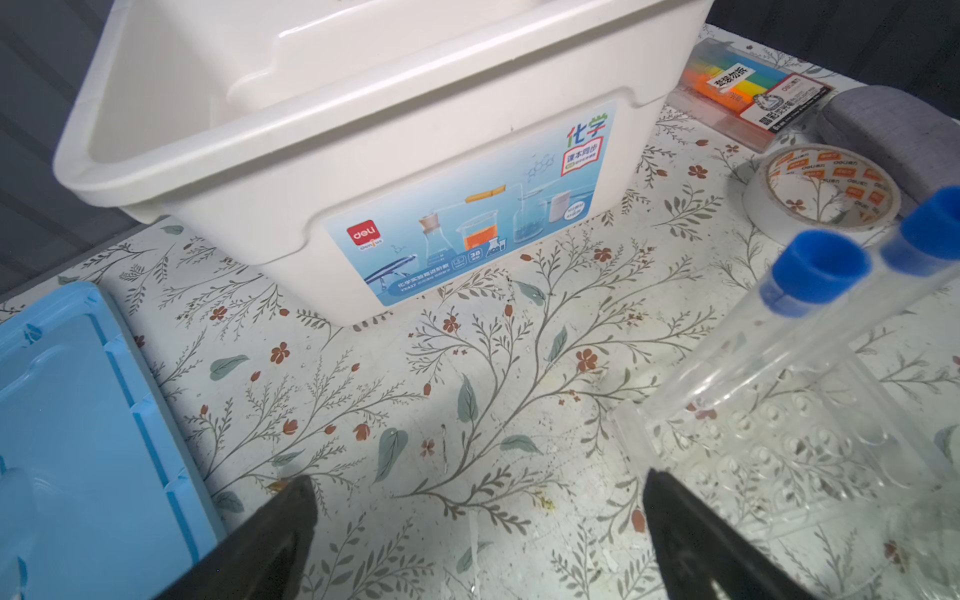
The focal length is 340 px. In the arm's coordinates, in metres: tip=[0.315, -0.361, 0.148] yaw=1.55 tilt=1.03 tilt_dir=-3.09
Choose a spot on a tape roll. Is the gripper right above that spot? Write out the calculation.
Tape roll: pixel (815, 186)
Where the gripper would land: (502, 512)
Error right in the image: about 0.278 m
Error up in the image: about 0.224 m
Image right, in the arm's axes = (cos(yaw), sin(yaw)) = (cos(1.55), sin(1.55)) = (0.021, 1.000)
Image up, in the arm's axes = (-sin(yaw), cos(yaw)) = (-1.000, 0.021)
Move = error right * image right + error up * image up = 0.278 * (0.021, 1.000) + 0.224 * (-1.000, 0.021) = (-0.218, 0.283) m
Target = tip + move = (0.315, -0.361) + (-0.218, 0.283) = (0.097, -0.078) m
Length of the move = sqrt((-0.218)^2 + 0.283^2) = 0.357 m
Lined up (within 0.02 m)? 0.357 >= 0.02, so no
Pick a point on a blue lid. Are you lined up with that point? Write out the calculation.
Blue lid: pixel (821, 263)
Where the gripper would land: (502, 512)
Error right in the image: about 0.088 m
Error up in the image: about 0.044 m
Image right, in the arm's axes = (cos(yaw), sin(yaw)) = (cos(1.55), sin(1.55)) = (0.021, 1.000)
Image up, in the arm's axes = (-sin(yaw), cos(yaw)) = (-1.000, 0.021)
Move = error right * image right + error up * image up = 0.088 * (0.021, 1.000) + 0.044 * (-1.000, 0.021) = (-0.042, 0.089) m
Target = tip + move = (0.315, -0.361) + (-0.042, 0.089) = (0.273, -0.272) m
Length of the move = sqrt((-0.042)^2 + 0.089^2) = 0.098 m
Lined up (within 0.02 m)? 0.098 >= 0.02, so no
